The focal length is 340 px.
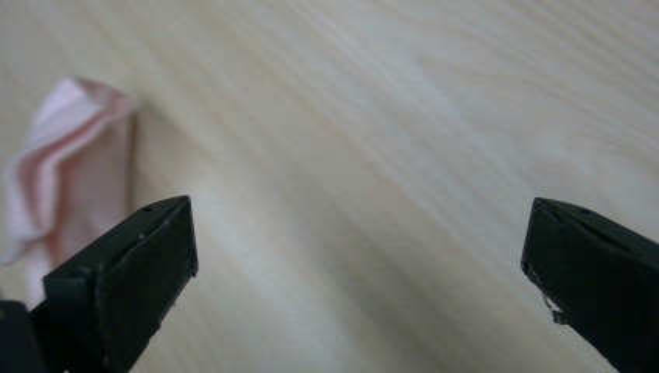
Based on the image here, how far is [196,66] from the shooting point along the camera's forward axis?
0.19 m

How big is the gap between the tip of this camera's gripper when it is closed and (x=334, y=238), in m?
0.05

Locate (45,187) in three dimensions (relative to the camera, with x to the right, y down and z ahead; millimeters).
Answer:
(-114, 0, 135)

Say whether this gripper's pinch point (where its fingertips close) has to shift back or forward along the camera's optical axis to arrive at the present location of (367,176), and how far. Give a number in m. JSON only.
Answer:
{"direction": "forward", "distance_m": 0.046}

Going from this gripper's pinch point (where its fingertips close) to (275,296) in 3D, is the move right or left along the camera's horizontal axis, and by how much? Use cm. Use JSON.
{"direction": "left", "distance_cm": 3.3}

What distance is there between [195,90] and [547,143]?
0.579 feet

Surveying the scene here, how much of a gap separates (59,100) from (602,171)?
0.24m

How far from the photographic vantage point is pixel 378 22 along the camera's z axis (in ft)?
0.57

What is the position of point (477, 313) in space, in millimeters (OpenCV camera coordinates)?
(61, 52, 138)

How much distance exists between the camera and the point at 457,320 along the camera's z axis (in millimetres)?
139

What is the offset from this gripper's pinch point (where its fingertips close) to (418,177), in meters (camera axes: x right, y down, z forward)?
(0.032, -0.010, 0.042)

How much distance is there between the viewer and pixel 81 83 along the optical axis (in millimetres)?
155

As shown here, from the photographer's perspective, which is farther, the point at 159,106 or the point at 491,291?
the point at 159,106

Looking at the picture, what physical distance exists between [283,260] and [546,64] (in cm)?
15.1

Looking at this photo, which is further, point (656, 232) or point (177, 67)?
point (177, 67)

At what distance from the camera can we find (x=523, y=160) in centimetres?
14.8

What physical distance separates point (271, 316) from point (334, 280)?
1.31 inches

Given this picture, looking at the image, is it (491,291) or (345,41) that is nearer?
(491,291)

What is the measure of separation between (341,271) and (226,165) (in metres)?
0.08

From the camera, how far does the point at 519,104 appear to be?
0.15 metres

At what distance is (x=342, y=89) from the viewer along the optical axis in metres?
0.17

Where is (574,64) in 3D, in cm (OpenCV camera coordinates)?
(11.1, -5.5, 15.2)

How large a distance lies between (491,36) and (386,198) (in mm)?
94

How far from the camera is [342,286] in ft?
0.49

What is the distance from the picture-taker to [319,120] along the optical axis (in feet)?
0.55
